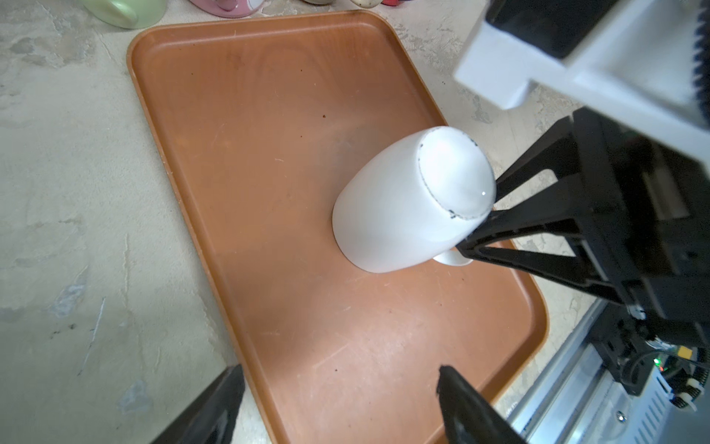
The gap between the jaw tips and the tray located at column 274, row 102 is about 20.9 cm.
Aiming the tool tip at the pale green mug located at column 141, row 16 without moving forward requires 16.2 cm left and 13.3 cm up.
With the gripper as reference, the white mug located at column 418, row 198 sits to the right.
On the wrist cam picture, the white mug located at column 418, row 198 is away from where the fingers aim, vertically, by 3.8 cm up.
The forward offset of the pale green mug located at column 141, row 16 from the gripper's fingertips along the gripper's axis is 19.4 cm.
The gripper's remaining advance to be level with the white mug located at column 418, row 198 is 5.6 cm.
